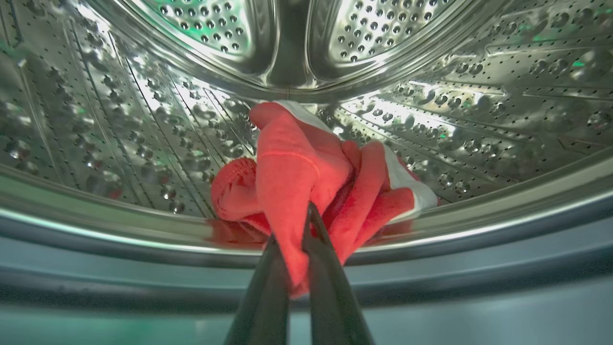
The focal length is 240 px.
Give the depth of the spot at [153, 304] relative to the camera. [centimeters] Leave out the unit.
10

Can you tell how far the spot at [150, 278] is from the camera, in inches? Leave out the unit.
4

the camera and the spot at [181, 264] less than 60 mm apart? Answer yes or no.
no

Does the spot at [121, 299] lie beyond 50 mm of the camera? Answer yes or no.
yes

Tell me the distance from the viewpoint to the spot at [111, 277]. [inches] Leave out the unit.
4

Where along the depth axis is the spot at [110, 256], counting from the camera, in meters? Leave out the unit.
0.10

